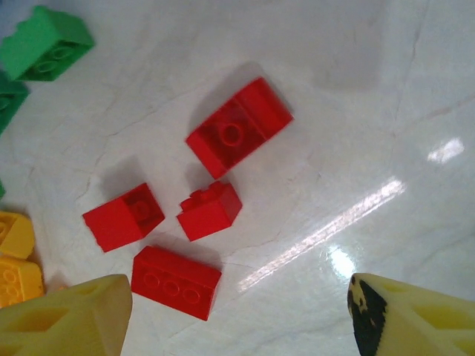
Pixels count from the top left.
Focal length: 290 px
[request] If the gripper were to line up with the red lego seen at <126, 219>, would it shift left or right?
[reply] That's left.
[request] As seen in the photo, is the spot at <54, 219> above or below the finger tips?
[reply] In the photo, the spot at <54, 219> is above the finger tips.
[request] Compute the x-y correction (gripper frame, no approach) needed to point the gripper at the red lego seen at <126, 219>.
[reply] It's 73 millimeters left and 36 millimeters down in the gripper's frame.
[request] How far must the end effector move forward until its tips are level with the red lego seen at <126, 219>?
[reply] 92 millimeters.
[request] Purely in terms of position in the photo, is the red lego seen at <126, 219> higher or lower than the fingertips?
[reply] The red lego seen at <126, 219> is higher in the photo.
